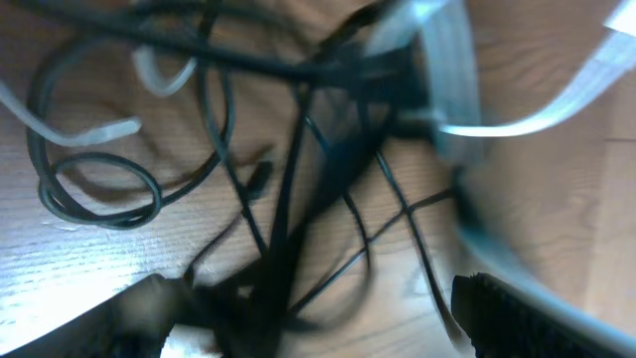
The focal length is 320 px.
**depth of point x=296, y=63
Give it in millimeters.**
Estimated at 220 millimeters.

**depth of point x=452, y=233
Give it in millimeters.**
Estimated at 357 millimeters.

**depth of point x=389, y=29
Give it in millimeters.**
Estimated at 265 millimeters.

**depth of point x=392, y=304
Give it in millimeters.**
Estimated at 313 millimeters.

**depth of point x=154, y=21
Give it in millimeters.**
Estimated at 170 millimeters.

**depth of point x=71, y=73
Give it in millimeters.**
Estimated at 153 millimeters.

